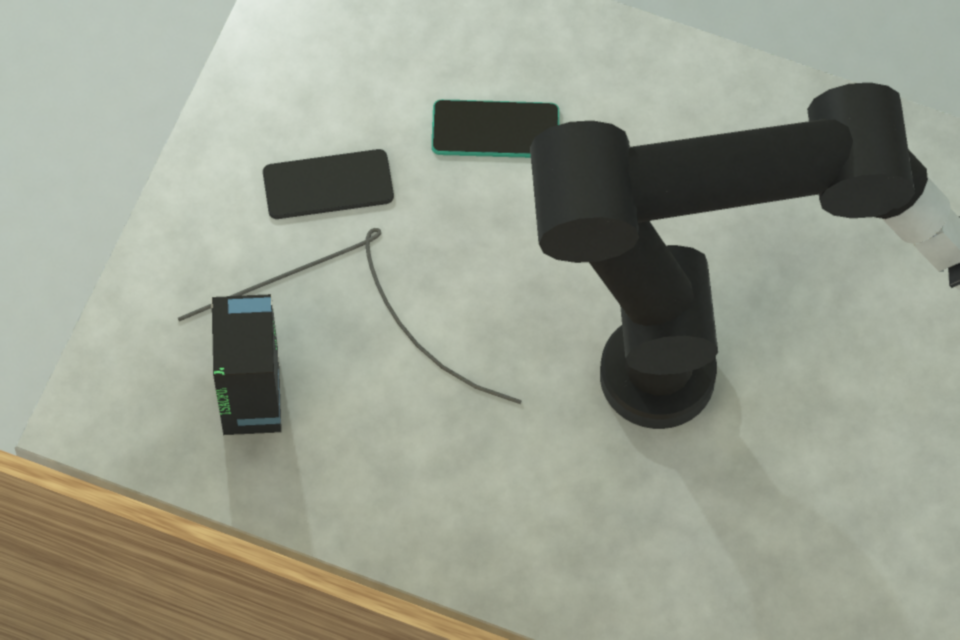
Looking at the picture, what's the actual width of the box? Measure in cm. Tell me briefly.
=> Somewhere near 7 centimetres.
